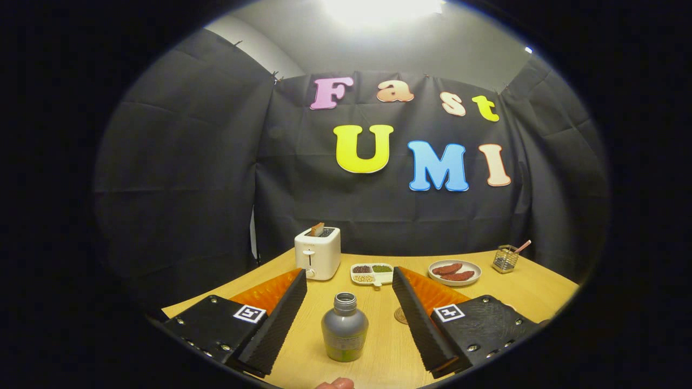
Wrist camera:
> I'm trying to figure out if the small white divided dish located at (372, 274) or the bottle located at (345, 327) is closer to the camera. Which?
bottle
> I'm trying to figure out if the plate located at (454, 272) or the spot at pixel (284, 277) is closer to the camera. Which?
spot at pixel (284, 277)
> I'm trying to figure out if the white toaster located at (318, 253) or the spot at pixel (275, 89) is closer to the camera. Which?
white toaster located at (318, 253)
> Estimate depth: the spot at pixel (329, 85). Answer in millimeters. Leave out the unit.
925
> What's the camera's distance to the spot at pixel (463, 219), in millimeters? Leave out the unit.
791
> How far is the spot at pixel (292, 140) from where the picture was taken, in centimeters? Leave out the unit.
91.0
